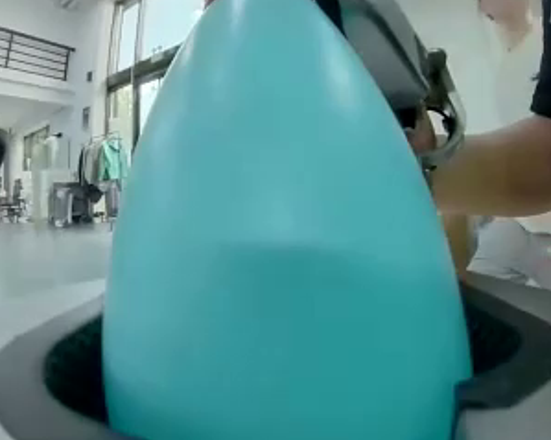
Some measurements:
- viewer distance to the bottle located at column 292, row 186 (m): 0.06
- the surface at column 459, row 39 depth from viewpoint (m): 1.74
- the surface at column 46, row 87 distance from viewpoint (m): 3.89
